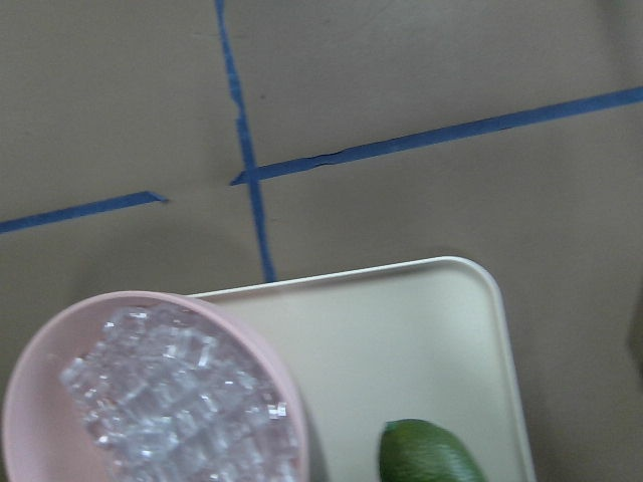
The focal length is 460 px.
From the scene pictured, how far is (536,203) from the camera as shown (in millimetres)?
328

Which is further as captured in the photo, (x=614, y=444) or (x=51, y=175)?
(x=51, y=175)

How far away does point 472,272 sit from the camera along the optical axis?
13.04 inches

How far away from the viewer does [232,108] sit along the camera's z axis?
36.8 centimetres

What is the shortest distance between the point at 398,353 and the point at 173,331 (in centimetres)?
16.3

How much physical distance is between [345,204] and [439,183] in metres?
0.071

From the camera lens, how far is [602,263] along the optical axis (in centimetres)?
32.2

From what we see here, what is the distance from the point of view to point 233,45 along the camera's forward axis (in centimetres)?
36.5

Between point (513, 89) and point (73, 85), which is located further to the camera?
point (73, 85)

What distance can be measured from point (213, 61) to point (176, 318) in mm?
203

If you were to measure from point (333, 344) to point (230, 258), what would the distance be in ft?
0.349

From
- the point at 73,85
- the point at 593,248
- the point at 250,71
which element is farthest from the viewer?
the point at 73,85

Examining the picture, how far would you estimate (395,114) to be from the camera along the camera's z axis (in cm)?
34.4

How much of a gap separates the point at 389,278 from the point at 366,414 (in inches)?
4.14

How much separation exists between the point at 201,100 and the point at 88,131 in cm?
10.4

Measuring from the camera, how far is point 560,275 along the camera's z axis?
32.7 centimetres

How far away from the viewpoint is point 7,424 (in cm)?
30.1

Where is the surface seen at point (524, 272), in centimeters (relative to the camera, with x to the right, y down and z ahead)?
(14.4, 2.4, 33.1)

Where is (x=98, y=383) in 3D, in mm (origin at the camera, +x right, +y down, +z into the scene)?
(-160, 103, 333)

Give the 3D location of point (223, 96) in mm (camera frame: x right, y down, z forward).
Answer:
(-79, -113, 369)

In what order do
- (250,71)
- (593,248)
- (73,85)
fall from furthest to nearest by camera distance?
(73,85), (250,71), (593,248)

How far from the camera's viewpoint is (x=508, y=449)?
33.4 centimetres
